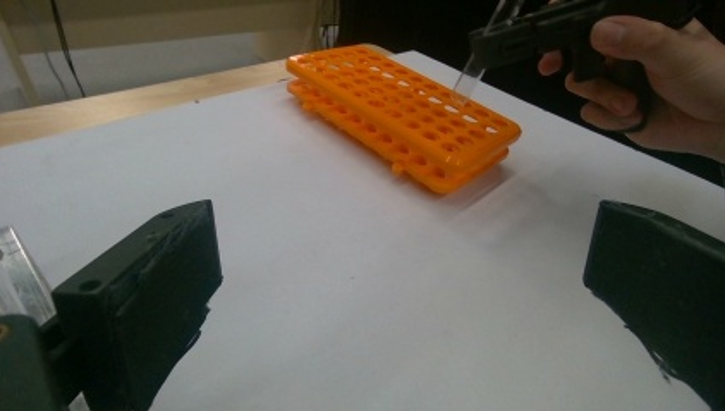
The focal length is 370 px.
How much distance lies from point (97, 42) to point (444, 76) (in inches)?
50.69

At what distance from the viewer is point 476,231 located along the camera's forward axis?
12.61 inches

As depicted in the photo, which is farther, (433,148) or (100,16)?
(100,16)

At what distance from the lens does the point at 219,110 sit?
15.98 inches

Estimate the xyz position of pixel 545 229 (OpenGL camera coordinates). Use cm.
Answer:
(16.5, -2.2, -33.5)

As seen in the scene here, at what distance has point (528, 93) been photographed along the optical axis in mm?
1098

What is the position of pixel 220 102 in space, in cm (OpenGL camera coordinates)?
(-16.0, 11.7, -42.1)

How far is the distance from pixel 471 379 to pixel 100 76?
2128 mm

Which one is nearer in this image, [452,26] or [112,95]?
[112,95]

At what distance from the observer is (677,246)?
0.072 m

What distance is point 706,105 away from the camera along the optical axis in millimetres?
255

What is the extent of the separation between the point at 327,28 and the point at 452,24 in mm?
780

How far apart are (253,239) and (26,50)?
142.0 centimetres

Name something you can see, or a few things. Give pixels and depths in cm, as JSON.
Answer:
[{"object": "orange rack", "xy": [402, 121], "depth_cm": 34.7}]

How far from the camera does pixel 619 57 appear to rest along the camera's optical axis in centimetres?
24.9

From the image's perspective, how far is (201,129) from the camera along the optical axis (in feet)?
1.223

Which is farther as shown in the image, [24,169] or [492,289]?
[24,169]

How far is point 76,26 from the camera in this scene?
3.926 ft
